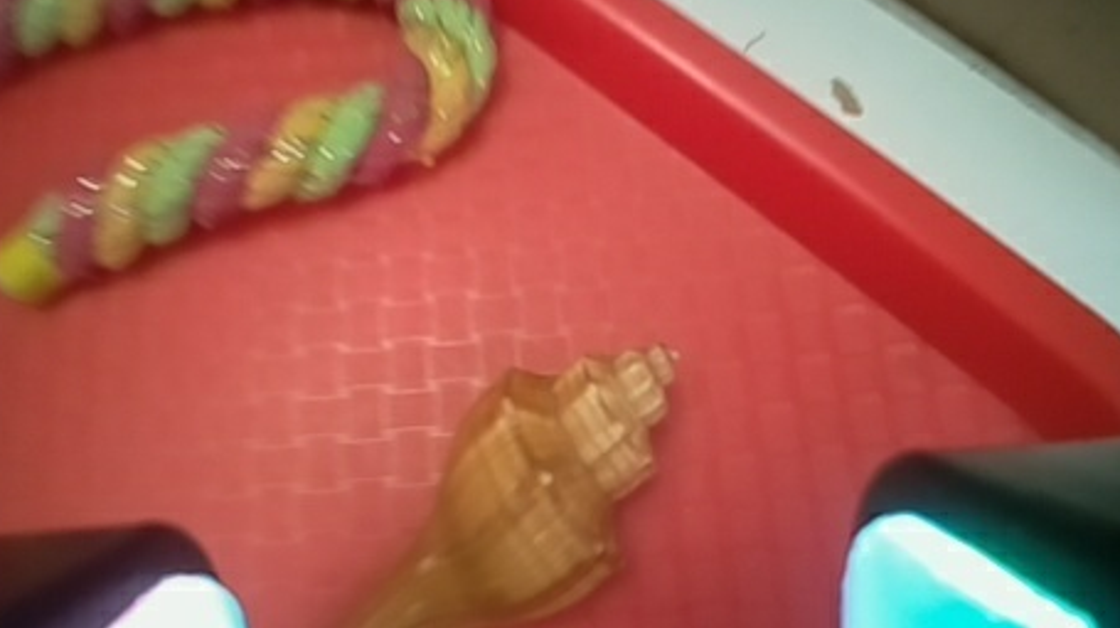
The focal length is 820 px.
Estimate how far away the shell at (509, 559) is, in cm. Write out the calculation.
Physical span ≈ 2.5 cm
Endpoints: (434, 514), (575, 600)
Apparent span = √((575 - 434)² + (600 - 514)²) = 165 px
Distance from the camera = focal length · physical span / apparent span = 820 · 2.5 / 165 = 12.4 cm
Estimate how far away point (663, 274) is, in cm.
15.4
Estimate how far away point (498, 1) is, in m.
0.17
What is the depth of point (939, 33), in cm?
17.4
